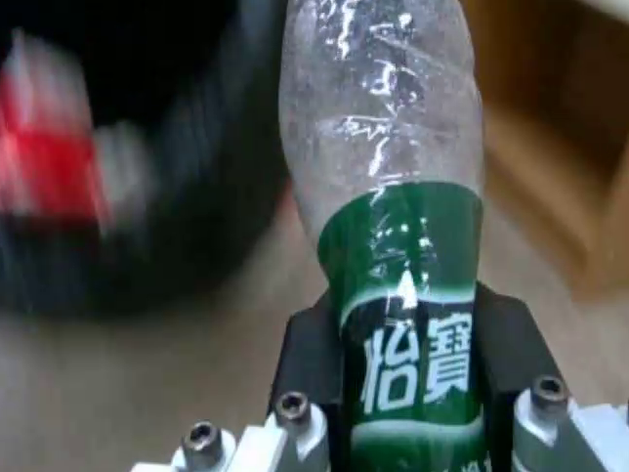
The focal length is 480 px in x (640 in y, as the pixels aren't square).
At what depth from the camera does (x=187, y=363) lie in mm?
529

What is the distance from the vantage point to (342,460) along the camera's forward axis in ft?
0.32

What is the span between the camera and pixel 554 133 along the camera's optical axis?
2.905ft

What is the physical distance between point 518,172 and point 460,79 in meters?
0.71

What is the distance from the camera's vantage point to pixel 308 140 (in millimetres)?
131

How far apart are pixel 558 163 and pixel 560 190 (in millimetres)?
82

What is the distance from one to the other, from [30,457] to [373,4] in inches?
17.49

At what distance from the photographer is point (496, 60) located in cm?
83.8

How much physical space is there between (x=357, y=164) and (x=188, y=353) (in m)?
0.46

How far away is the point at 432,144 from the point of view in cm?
11.8

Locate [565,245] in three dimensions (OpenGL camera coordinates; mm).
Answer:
(363, -10, -663)

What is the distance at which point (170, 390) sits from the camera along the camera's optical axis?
0.50 meters

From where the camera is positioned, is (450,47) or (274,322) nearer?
(450,47)

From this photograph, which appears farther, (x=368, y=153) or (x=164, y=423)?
(x=164, y=423)

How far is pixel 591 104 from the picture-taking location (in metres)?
0.90

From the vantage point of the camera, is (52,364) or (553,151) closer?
(52,364)

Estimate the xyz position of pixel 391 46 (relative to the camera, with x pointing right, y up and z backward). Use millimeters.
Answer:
(20, 37, -126)

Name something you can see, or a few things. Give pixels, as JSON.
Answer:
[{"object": "clear green-labelled bottle", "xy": [396, 294]}]
